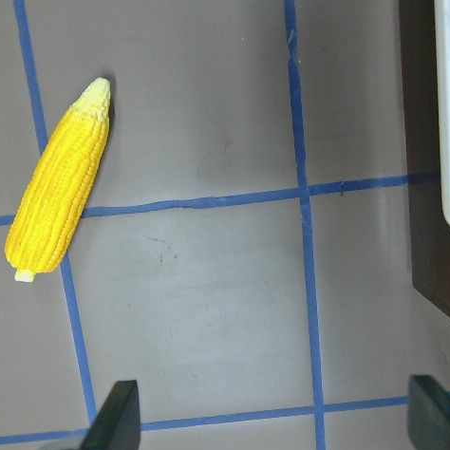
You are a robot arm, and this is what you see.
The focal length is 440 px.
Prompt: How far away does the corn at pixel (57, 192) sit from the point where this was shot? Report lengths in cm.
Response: 40.8 cm

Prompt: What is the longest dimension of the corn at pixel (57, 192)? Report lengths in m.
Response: 0.219 m

